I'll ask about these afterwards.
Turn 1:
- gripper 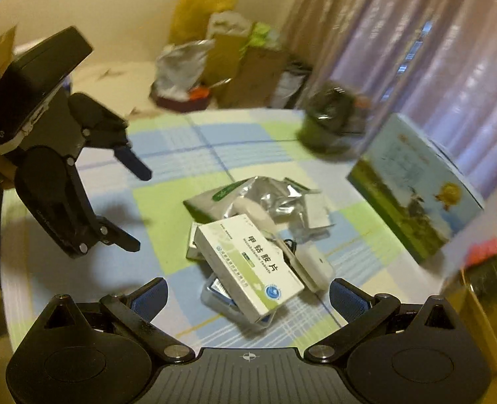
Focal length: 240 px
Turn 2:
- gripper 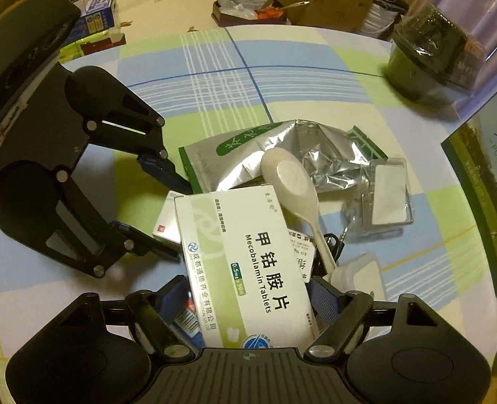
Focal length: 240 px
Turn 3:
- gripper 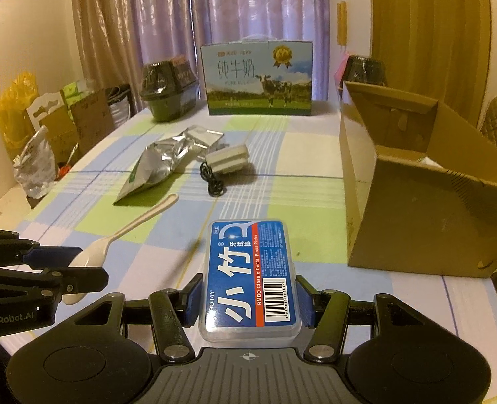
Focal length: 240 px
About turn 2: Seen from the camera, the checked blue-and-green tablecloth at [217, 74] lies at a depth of 270 mm.
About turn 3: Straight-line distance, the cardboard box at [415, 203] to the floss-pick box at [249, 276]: 153 mm.
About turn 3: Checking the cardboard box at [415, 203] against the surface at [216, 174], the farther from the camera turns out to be the surface at [216, 174].
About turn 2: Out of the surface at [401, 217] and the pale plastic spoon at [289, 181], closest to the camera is the pale plastic spoon at [289, 181].
